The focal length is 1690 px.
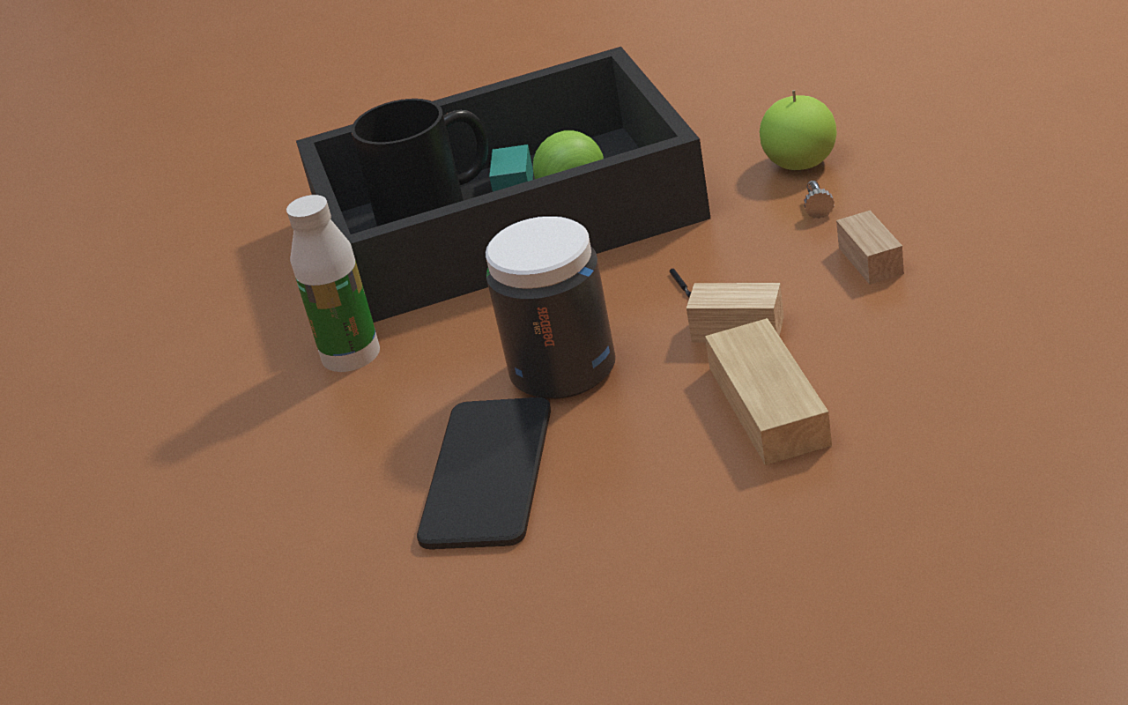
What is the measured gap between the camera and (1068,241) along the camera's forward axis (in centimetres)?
127.8

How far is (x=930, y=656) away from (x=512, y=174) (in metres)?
0.63

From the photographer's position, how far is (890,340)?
121.5cm

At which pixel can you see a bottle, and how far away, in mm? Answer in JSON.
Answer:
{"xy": [330, 287], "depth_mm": 1256}

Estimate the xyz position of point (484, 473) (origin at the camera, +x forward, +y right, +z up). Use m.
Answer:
(1.156, -0.054, -0.083)

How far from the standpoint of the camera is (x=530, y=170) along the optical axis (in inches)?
58.13

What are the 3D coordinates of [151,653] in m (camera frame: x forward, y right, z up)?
(1.078, -0.263, -0.191)

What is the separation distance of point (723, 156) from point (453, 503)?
48.1cm

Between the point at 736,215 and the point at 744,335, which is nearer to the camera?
the point at 744,335

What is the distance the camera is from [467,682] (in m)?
1.01

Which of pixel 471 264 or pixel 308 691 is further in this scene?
pixel 471 264

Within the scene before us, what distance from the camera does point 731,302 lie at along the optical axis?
123.2 cm

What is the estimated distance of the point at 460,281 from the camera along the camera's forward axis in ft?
4.44

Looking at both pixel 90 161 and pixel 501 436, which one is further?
pixel 90 161

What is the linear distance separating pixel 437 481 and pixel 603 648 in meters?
0.20

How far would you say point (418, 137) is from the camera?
4.522ft

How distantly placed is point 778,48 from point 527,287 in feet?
1.85

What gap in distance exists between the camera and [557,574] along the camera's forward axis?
1074 millimetres
